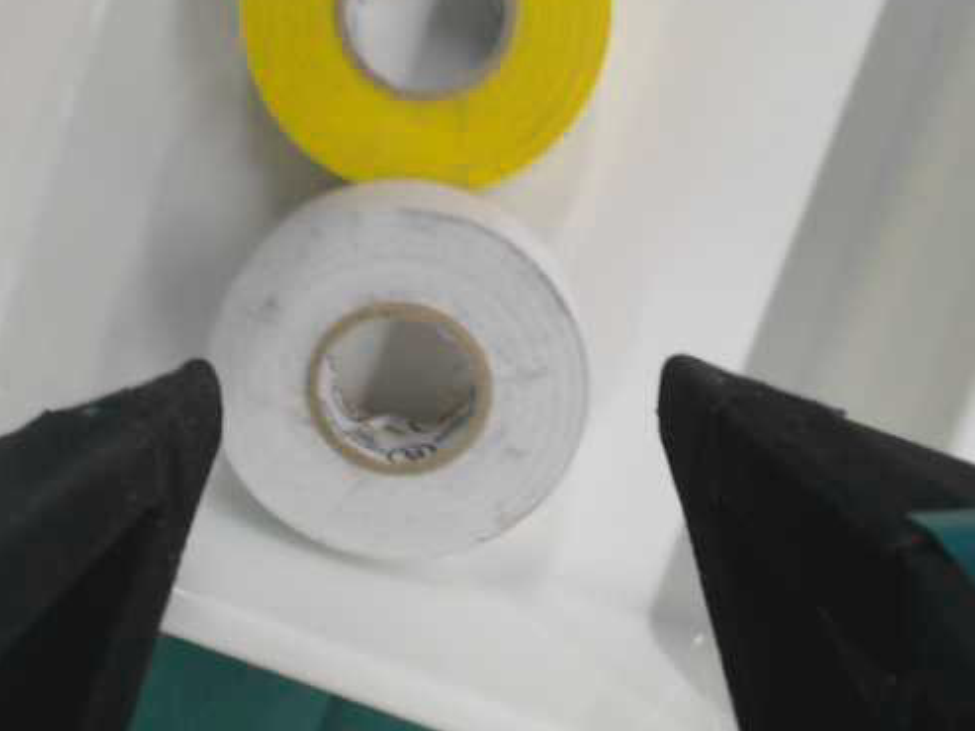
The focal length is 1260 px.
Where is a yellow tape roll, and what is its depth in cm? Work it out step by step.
Pixel: (469, 135)
Edges: (244, 33), (608, 33)
Apparent size = 608 - 244 = 364 px
True size: about 7.2 cm
Distance = focal length * true size / apparent size = 1260 * 7.2 / 364 = 24.9 cm
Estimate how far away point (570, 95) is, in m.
0.249
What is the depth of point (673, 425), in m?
0.155
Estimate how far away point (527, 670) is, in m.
0.254
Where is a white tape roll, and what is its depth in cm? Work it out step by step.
Pixel: (400, 354)
Edges: (377, 185), (424, 555)
Apparent size = sqrt((424 - 377)^2 + (555 - 185)^2) = 373 px
True size: about 7.4 cm
Distance = focal length * true size / apparent size = 1260 * 7.4 / 373 = 25.0 cm
